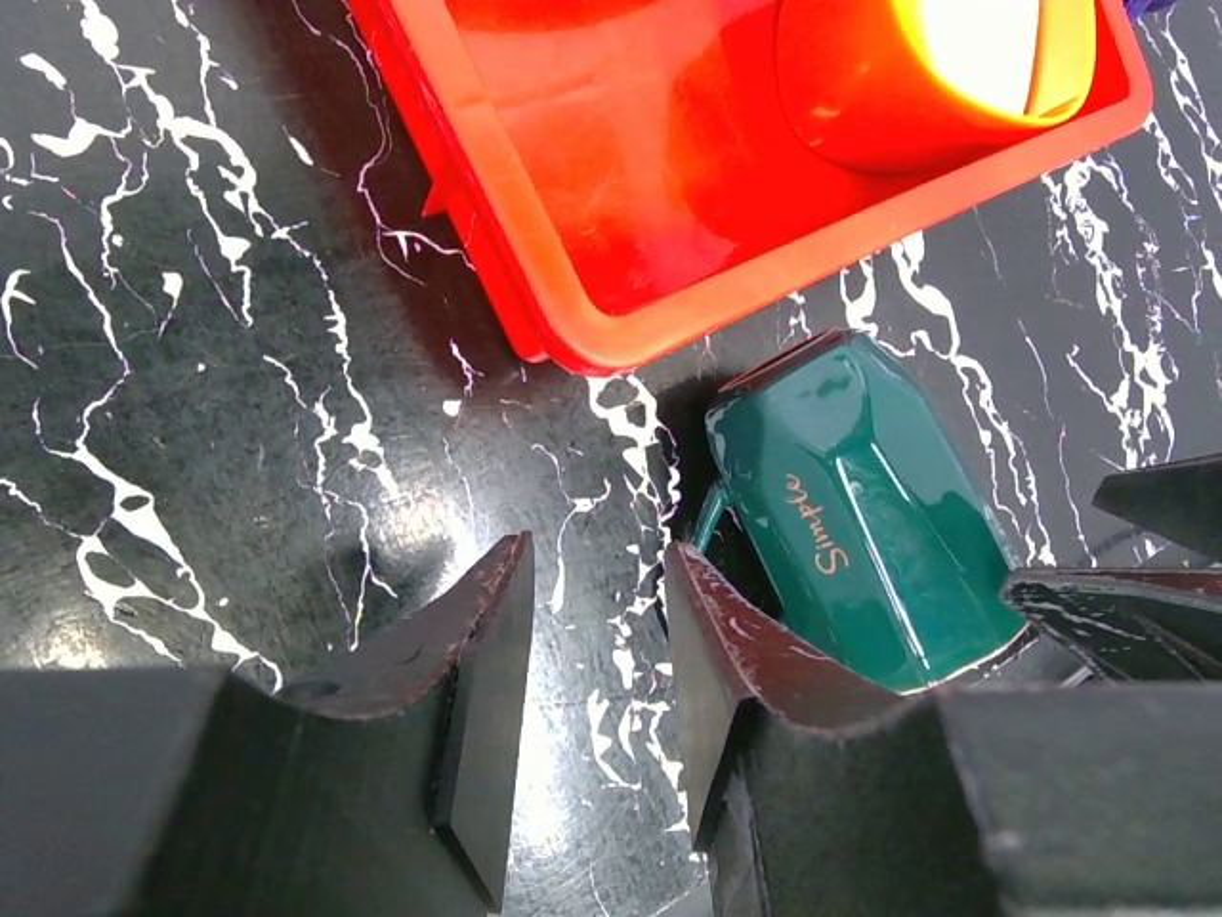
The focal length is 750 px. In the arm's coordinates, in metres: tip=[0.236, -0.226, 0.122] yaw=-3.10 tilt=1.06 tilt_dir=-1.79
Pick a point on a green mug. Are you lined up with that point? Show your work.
Green mug: at (867, 524)
Where the gripper would land if lowered straight down: (468, 562)
Offset right in the picture: about 0.106 m
Offset up in the picture: about 0.013 m
Picture right, in the arm's axes = (cos(yaw), sin(yaw)) = (cos(-3.10), sin(-3.10)) = (-0.999, -0.042)
Picture up, in the arm's axes = (-sin(yaw), cos(yaw)) = (0.042, -0.999)
Move = offset right * picture right + offset up * picture up = 0.106 * (-0.999, -0.042) + 0.013 * (0.042, -0.999) = (-0.105, -0.017) m
New position = tip + move = (0.236, -0.226) + (-0.105, -0.017) = (0.131, -0.243) m
Distance to move = sqrt((-0.105)^2 + (-0.017)^2) = 0.106 m
Lined up (within 0.02 m)? 0.106 >= 0.02, so no
